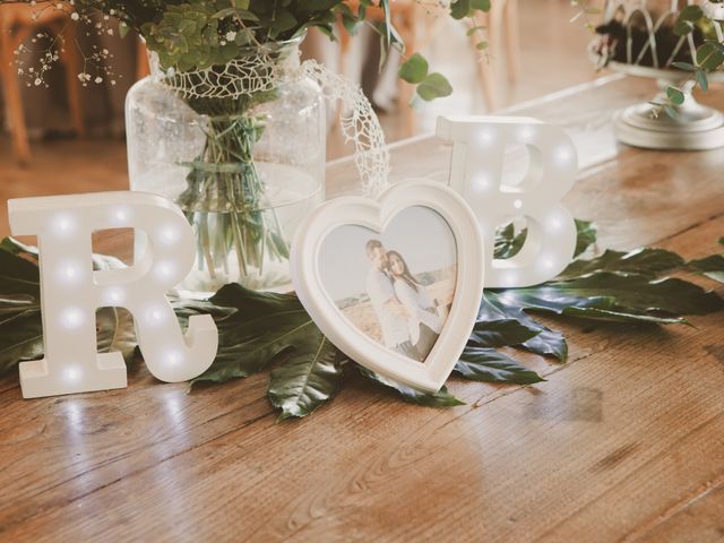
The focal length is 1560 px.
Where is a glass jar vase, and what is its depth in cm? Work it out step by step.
Position in the image: (232, 161)
Edge pixels: (225, 66), (243, 285)
Span in the image = sqrt((243 - 225)^2 + (285 - 66)^2) = 220 px
True span: about 19.6 cm
Depth = focal length * true span / span in the image = 1560 * 19.6 / 220 = 139.0 cm
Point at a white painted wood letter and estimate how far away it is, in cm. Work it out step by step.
Position in the image: (110, 290)
Edge pixels: (83, 195), (126, 385)
Span in the image = sqrt((126 - 83)^2 + (385 - 195)^2) = 195 px
True span: about 15.4 cm
Depth = focal length * true span / span in the image = 1560 * 15.4 / 195 = 123.2 cm
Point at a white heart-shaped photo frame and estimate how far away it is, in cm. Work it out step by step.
Position in the image: (390, 282)
Edge pixels: (352, 198), (445, 379)
Span in the image = sqrt((445 - 352)^2 + (379 - 198)^2) = 203 px
True span: about 16.5 cm
Depth = focal length * true span / span in the image = 1560 * 16.5 / 203 = 126.8 cm
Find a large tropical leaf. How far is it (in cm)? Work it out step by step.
Position in the image: (257, 332)
Edge pixels: (192, 381), (301, 304)
Span in the image = sqrt((301 - 192)^2 + (381 - 304)^2) = 133 px
True span: about 11.3 cm
Depth = focal length * true span / span in the image = 1560 * 11.3 / 133 = 132.5 cm
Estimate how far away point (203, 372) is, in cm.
127.1
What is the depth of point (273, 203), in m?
1.40
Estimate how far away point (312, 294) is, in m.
1.23
